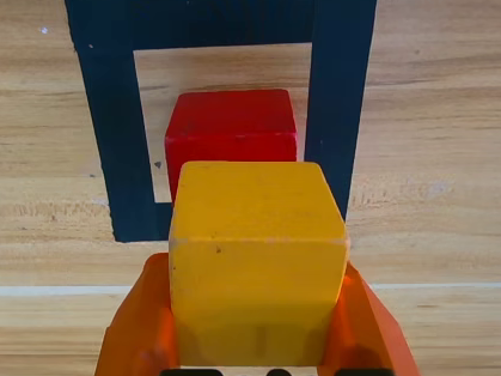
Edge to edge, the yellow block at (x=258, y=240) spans 1.5 inches.
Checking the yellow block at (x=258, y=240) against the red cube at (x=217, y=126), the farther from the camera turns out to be the red cube.
